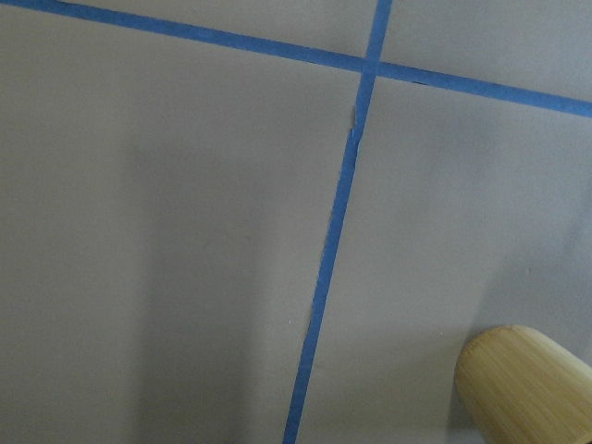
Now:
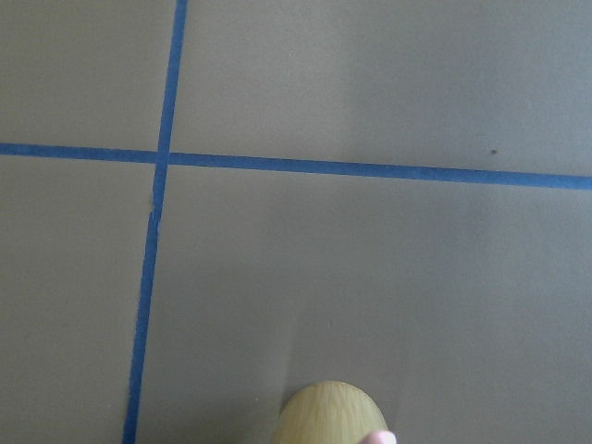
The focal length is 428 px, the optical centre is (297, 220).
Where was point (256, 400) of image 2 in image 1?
[441, 333]
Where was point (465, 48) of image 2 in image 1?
out of view
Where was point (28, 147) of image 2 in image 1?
[212, 33]
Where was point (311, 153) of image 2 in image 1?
[542, 83]
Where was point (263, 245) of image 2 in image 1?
[472, 180]
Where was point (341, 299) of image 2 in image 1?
[546, 247]
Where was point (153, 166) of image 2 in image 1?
[359, 75]
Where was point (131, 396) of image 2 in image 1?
[314, 316]
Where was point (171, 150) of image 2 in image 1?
[382, 59]
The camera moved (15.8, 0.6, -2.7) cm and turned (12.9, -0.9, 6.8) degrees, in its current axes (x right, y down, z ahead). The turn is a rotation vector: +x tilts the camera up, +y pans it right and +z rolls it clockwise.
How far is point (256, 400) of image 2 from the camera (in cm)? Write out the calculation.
Same point in image 1: (441, 333)
Lens distortion: small
Corrected for the turn = (441, 333) rotated by (-12.9, 0.9, -6.8) degrees = (481, 425)
Parallax in x = 481 − 256 = 225 px
Pixels from centre = 481 − 297 = 184 px
Depth = (focal length × move right − pixels from centre × move ahead) ÷ parallax = (428 × 15.8 − 184 × (-2.7)) ÷ 225 = (6762.4 − (-496.8)) ÷ 225 = 7259.2 ÷ 225 = 32.3 cm
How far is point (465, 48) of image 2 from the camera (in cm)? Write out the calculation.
Same point in image 1: out of view, so can't triangulate
Depth by eye ≈ 34.3 cm
